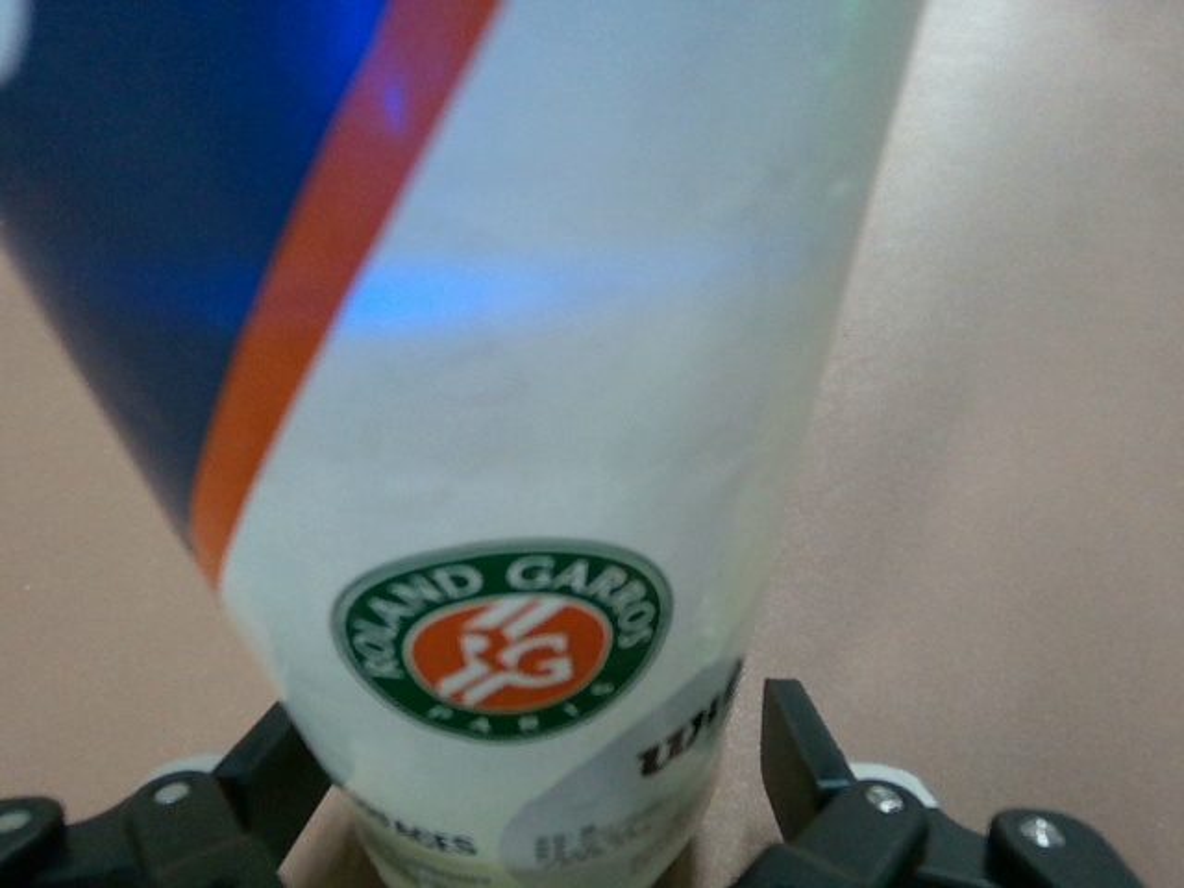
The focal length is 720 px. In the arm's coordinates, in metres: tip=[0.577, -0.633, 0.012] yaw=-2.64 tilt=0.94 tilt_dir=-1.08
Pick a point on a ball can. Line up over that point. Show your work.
Ball can: at (554, 370)
Going straight down, the gripper lands at: (555, 747)
Offset right in the picture ≈ 0.007 m
Offset up in the picture ≈ -0.036 m (as if seen from straight overhead; perspective puts the point's pixel above the landing spot)
Picture right, in the arm's axes = (cos(yaw), sin(yaw)) = (cos(-2.64), sin(-2.64)) = (-0.877, -0.481)
Picture up, in the arm's axes = (-sin(yaw), cos(yaw)) = (0.481, -0.877)
Move = offset right * picture right + offset up * picture up = 0.007 * (-0.877, -0.481) + (-0.036) * (0.481, -0.877) = (-0.023, 0.028) m
Goal = tip + move = (0.577, -0.633) + (-0.023, 0.028) = (0.554, -0.605) m
Length of the move = sqrt((-0.023)^2 + 0.028^2) = 0.036 m
Already lined up (within 0.02 m)? 0.036 >= 0.02, so no
